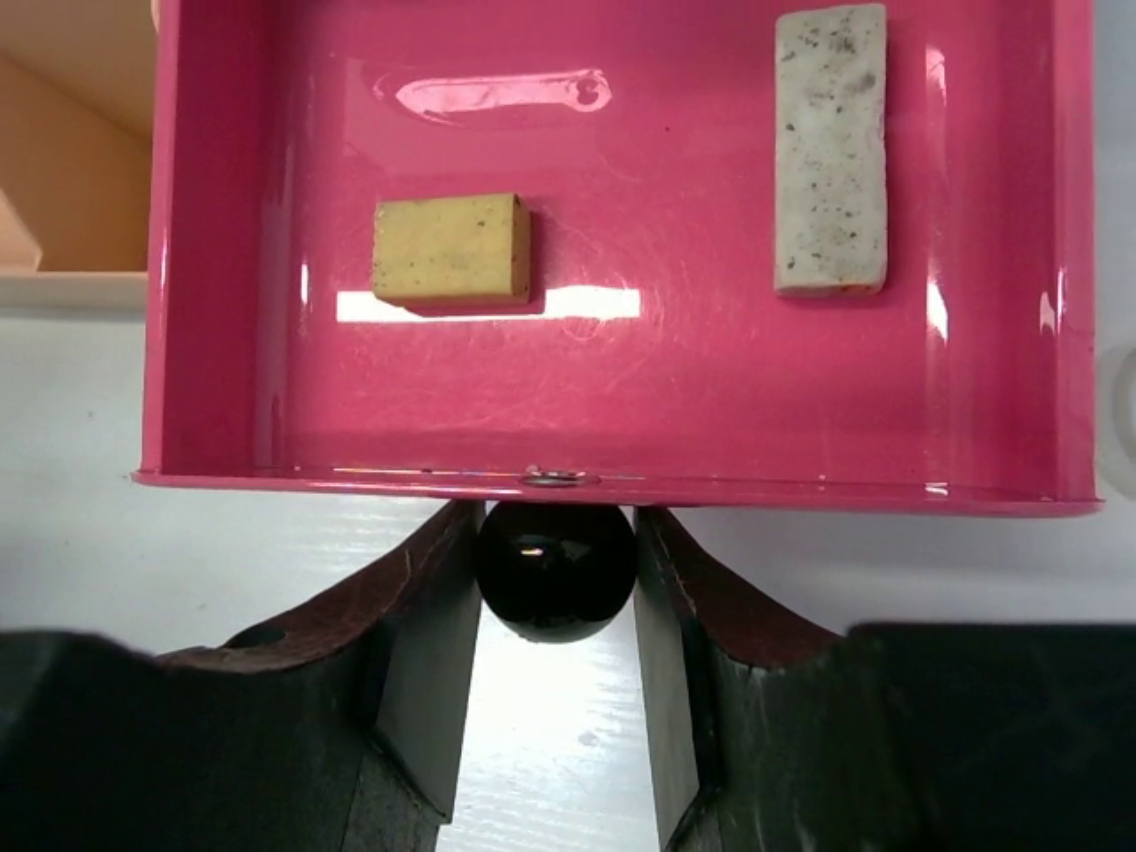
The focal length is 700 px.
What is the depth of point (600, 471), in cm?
15.3
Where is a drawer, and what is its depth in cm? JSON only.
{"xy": [213, 267], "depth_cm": 15.2}
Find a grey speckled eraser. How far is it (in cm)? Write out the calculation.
Location: (829, 146)
Edges: (776, 149), (884, 149)
Size in pixels = 884 - 776 = 108 px
True size: about 2.0 cm
Distance from the camera = focal length * true size / size in pixels = 700 * 2.0 / 108 = 13.0 cm
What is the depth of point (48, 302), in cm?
26.0
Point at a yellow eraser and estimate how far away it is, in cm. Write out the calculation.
Location: (451, 249)
Edges: (374, 252), (530, 248)
Size in pixels = sqrt((530 - 374)^2 + (252 - 248)^2) = 156 px
True size: about 3.4 cm
Distance from the camera = focal length * true size / size in pixels = 700 * 3.4 / 156 = 15.3 cm
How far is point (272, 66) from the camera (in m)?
0.166
